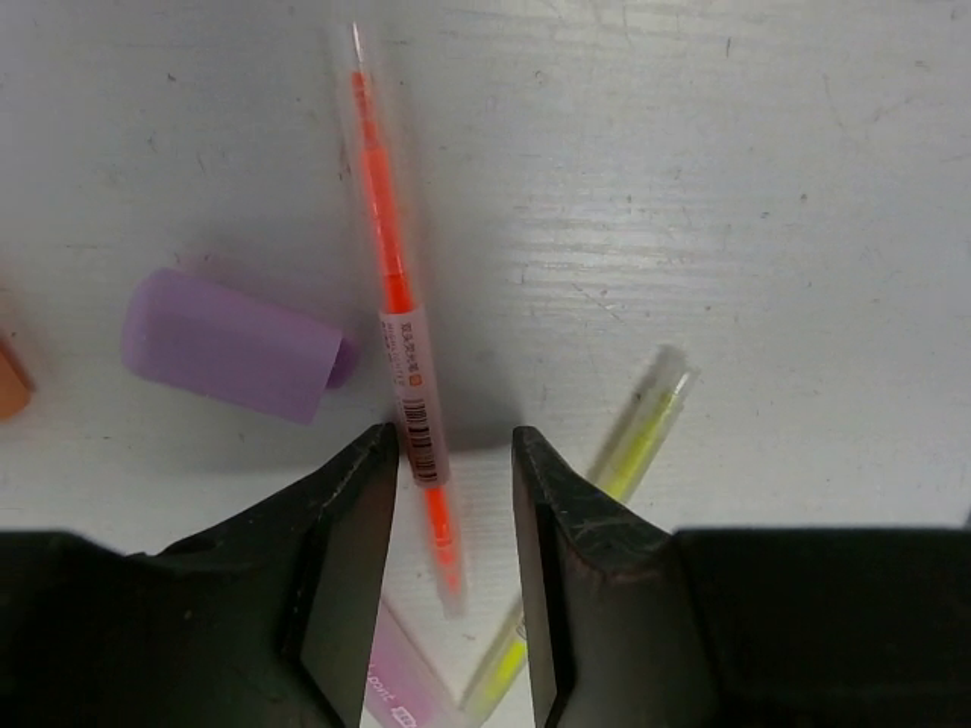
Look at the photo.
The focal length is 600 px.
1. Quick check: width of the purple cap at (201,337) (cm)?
Measured across, the purple cap at (201,337) comes to 2.2 cm.
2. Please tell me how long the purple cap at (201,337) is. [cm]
Measured end to end, the purple cap at (201,337) is approximately 4.7 cm.
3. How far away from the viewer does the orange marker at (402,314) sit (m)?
Looking through the camera, the orange marker at (402,314) is about 0.128 m away.
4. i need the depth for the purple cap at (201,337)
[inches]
The camera sees the purple cap at (201,337) at a depth of 4.5 in.
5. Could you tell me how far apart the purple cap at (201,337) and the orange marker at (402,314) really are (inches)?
The actual distance between the purple cap at (201,337) and the orange marker at (402,314) is close to 1.6 in.
